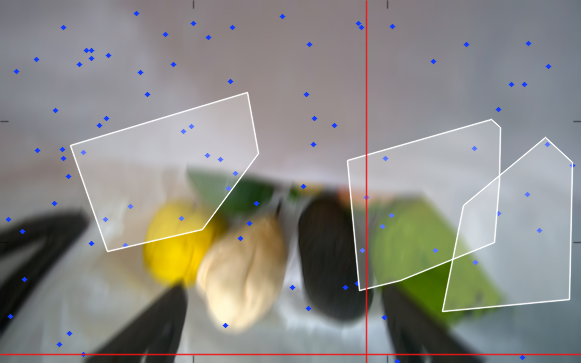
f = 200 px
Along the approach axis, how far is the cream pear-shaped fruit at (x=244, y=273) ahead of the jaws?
34 mm

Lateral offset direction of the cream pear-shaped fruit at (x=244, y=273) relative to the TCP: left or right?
Left

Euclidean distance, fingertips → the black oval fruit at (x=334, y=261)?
52 mm

